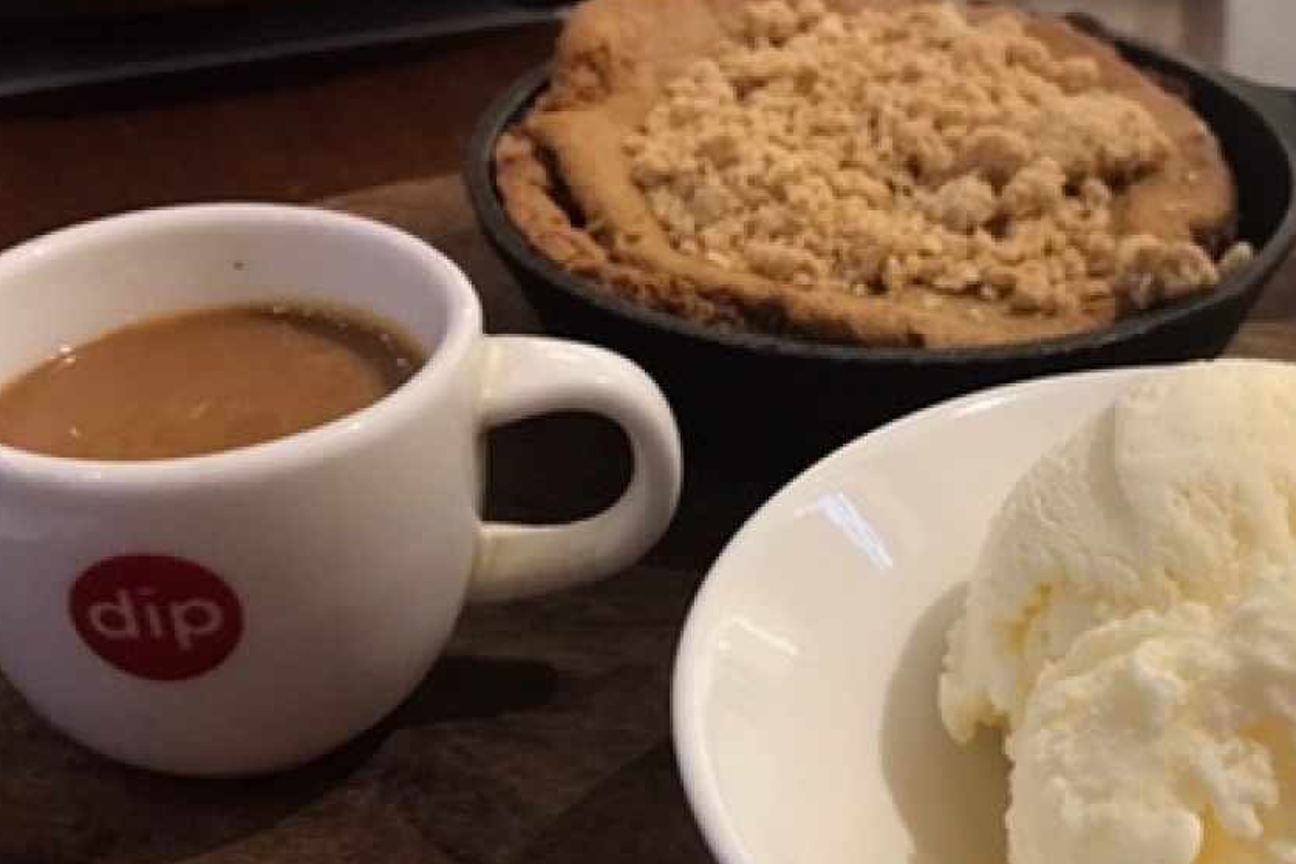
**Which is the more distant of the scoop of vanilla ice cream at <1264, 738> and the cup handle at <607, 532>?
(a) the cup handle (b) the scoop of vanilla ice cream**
(a) the cup handle

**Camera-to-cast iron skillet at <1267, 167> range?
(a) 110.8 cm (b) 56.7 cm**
(b) 56.7 cm

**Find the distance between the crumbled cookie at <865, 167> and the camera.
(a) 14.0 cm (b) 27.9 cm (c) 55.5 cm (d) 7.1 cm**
(c) 55.5 cm

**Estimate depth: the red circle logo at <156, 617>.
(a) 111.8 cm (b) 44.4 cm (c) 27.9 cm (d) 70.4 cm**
(b) 44.4 cm

